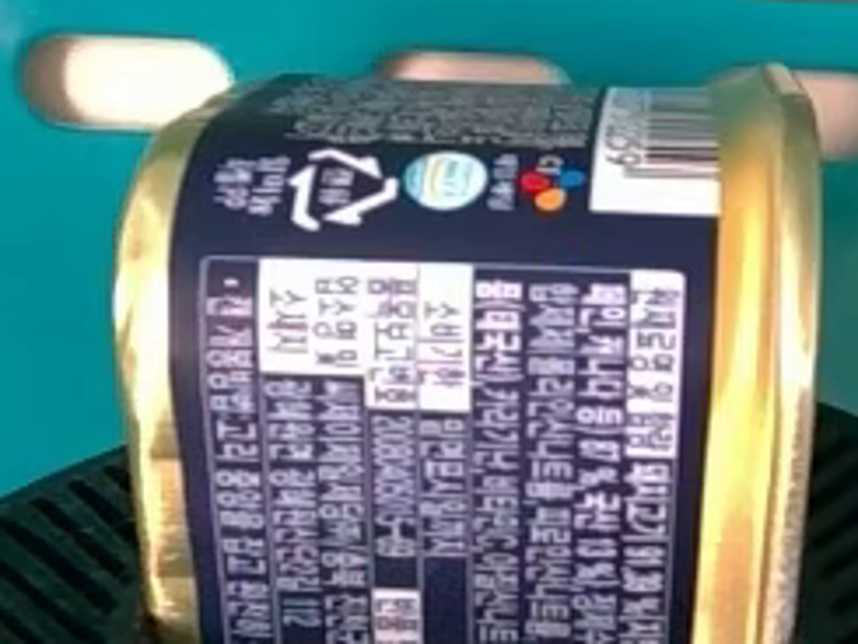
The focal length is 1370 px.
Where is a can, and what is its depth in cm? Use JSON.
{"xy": [467, 344], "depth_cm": 9.3}
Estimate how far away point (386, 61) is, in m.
0.15
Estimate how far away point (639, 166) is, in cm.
9.3
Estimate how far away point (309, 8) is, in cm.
15.3
